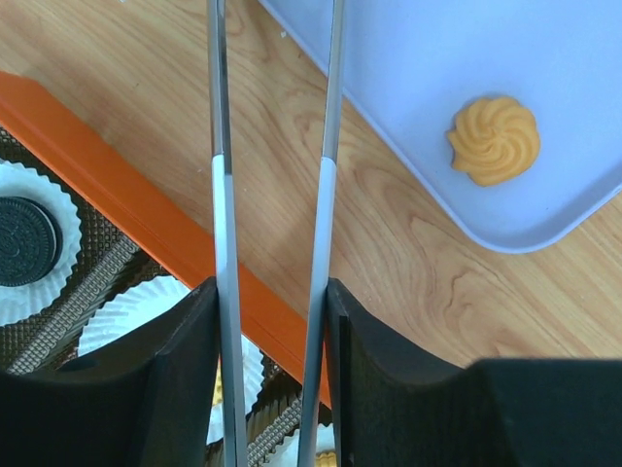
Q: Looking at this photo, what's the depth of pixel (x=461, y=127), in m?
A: about 0.20 m
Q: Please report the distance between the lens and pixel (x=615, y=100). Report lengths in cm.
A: about 21 cm
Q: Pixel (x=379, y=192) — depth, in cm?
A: about 22 cm
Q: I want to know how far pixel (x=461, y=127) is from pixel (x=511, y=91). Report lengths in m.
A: about 0.03 m
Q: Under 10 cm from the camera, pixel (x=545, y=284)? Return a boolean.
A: false
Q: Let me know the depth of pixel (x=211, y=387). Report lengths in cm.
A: about 12 cm
